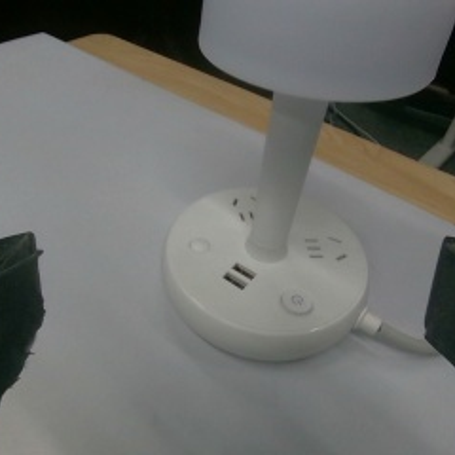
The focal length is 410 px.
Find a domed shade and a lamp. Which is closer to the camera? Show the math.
Domed shade: at (321, 50), depth: about 12.1 cm
Lamp: at (266, 260), depth: about 22.6 cm
Depths: 12.1 < 22.6
Closer: domed shade
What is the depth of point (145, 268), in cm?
26.0
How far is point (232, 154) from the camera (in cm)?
35.6
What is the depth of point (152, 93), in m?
0.433
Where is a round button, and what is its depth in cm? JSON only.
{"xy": [296, 302], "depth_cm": 20.7}
